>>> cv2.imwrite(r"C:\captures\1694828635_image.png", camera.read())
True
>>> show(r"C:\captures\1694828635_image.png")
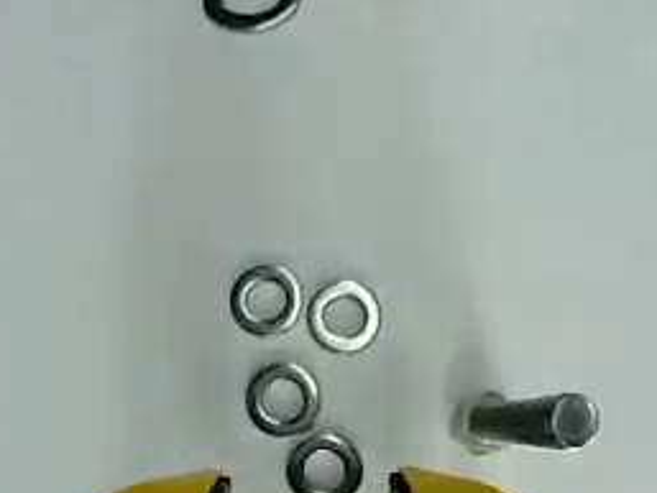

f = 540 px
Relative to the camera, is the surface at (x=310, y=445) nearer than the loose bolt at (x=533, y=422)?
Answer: no
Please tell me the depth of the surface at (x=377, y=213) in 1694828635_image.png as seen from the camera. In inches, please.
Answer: approx. 5.9 in
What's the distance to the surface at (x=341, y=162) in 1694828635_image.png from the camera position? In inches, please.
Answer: approx. 6.1 in
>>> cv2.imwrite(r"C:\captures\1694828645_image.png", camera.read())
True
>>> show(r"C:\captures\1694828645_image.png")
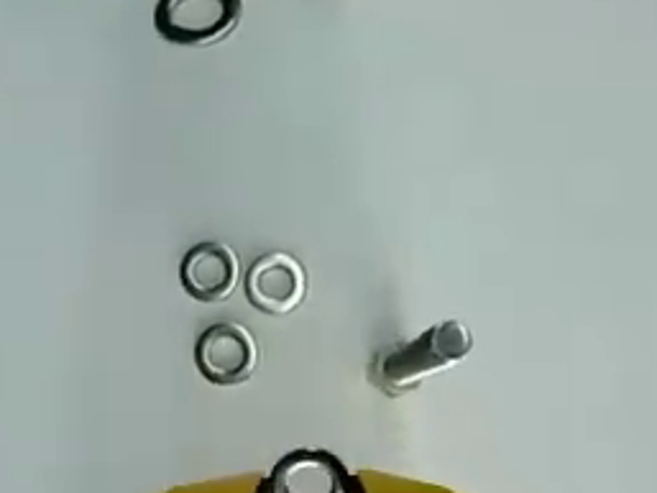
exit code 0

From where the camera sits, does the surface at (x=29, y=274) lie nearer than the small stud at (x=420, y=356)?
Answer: no
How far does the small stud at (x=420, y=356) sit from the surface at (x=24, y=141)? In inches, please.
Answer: approx. 6.3 in
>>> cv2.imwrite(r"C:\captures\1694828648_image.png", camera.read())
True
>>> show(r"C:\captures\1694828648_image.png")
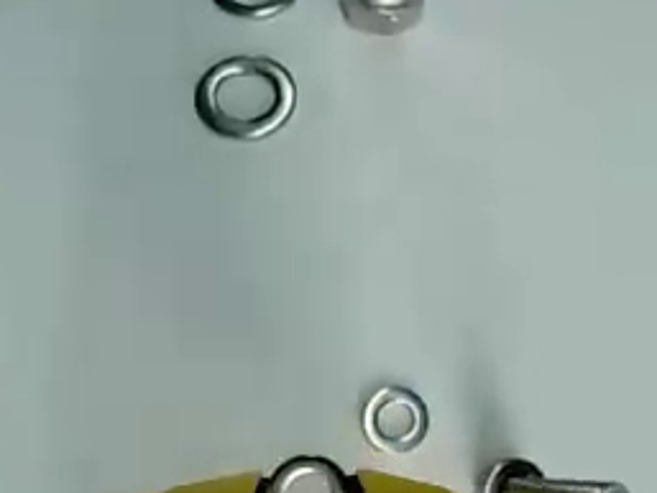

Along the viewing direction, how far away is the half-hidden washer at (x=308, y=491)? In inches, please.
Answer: approx. 4.9 in
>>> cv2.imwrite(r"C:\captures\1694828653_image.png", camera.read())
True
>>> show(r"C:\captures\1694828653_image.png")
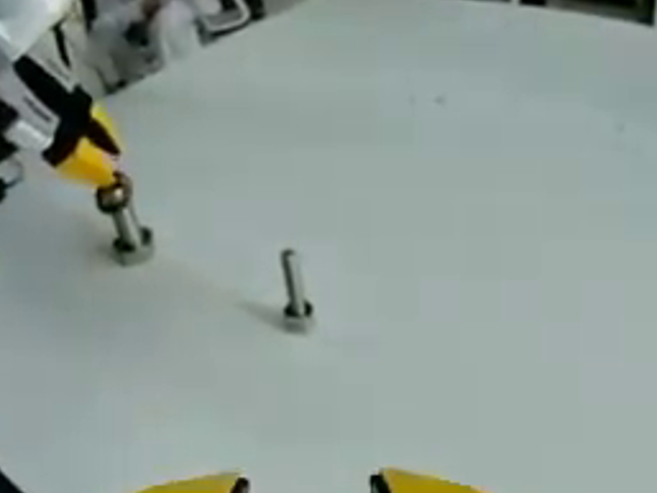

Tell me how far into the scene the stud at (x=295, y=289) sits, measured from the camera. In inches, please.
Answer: approx. 13.4 in
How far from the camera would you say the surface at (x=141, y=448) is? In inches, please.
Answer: approx. 11.3 in
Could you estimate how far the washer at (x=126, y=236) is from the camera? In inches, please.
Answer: approx. 16.7 in
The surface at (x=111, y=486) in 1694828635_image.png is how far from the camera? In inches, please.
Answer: approx. 5.0 in
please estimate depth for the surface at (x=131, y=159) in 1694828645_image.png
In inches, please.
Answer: approx. 7.0 in
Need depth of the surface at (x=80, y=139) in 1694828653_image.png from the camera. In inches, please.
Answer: approx. 14.4 in
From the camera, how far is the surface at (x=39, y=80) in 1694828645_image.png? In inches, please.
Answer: approx. 7.4 in
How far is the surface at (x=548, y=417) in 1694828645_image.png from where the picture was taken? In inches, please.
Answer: approx. 6.4 in
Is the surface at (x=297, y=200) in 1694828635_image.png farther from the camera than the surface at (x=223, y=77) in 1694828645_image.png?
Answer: no
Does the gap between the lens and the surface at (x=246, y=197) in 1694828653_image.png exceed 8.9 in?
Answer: yes
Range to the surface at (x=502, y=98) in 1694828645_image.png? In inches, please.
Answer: approx. 7.8 in
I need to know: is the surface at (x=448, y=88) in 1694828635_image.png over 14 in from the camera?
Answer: no
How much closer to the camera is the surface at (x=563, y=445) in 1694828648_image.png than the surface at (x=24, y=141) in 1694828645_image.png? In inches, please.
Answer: 1.2 in
